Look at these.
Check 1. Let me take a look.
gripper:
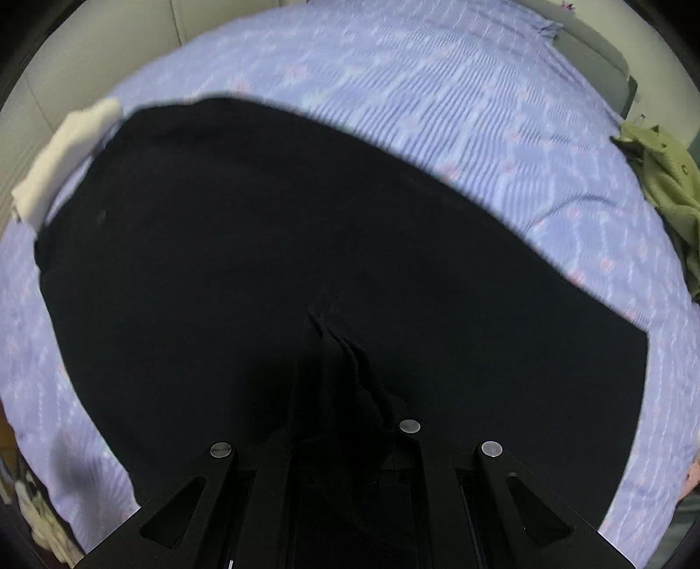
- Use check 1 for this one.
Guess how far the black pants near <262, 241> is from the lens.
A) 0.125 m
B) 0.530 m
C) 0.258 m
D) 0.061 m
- A)
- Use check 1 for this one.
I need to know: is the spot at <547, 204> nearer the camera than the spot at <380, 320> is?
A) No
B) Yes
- A)
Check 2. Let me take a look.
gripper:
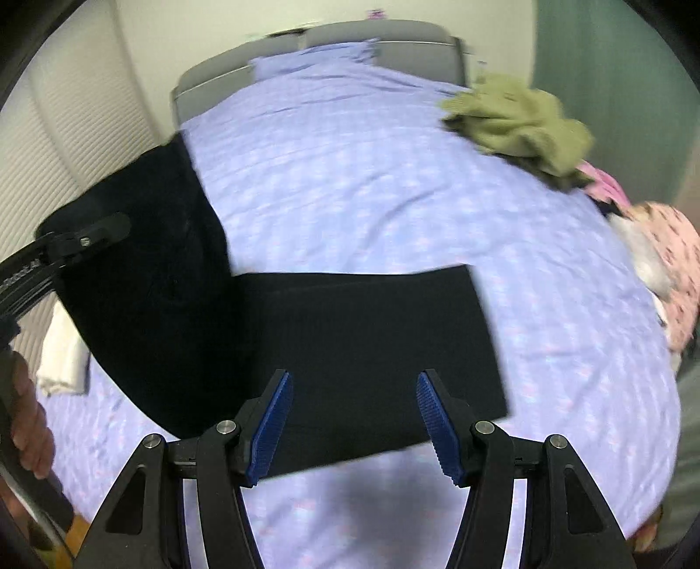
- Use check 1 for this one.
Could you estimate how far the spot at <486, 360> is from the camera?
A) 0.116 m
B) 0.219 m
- A)
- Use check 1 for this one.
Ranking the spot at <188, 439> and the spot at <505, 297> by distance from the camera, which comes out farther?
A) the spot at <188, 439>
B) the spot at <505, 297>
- B)
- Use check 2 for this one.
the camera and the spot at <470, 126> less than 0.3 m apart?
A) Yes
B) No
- B)
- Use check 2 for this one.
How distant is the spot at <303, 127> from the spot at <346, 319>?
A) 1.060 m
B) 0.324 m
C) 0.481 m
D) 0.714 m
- D)
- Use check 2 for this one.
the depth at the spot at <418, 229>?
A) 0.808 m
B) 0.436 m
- B)
